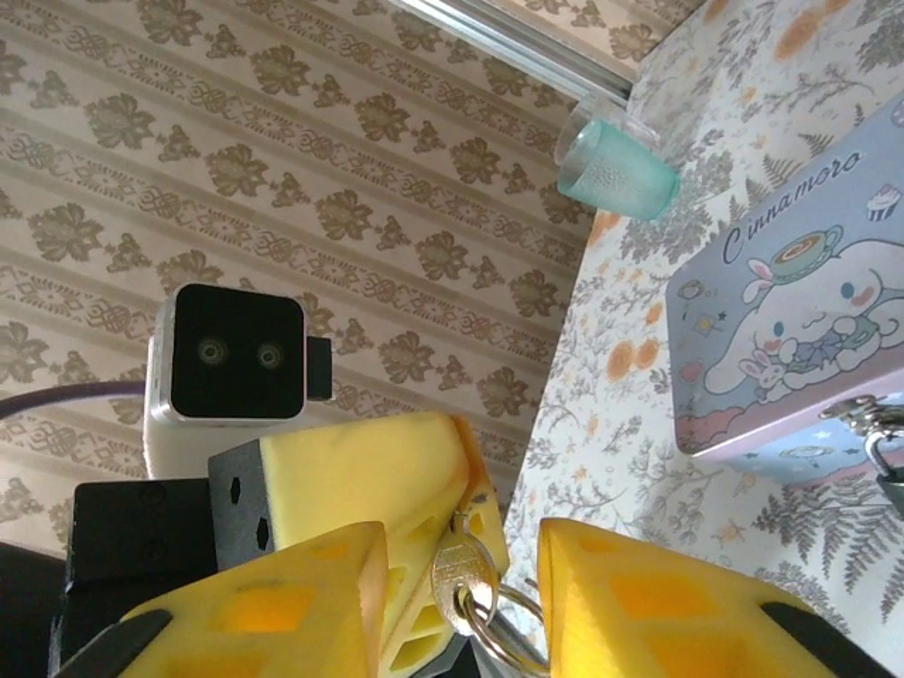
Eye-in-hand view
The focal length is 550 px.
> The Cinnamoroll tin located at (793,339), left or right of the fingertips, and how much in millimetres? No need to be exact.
155 mm to the right
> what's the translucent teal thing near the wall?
a cup
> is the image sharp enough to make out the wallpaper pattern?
yes, pattern is clear
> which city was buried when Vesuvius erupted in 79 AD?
Pompeii was buried by the eruption, along with nearby Herculaneum.
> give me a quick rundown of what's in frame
Yellow gripper fingers, with a key on a ring between them, face another robot arm beside a floral-covered table holding a cartoon box and a cup, with patterned wallpaper behind.
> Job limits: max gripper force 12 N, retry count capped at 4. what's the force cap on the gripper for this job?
The gripper force is capped at 12 N.
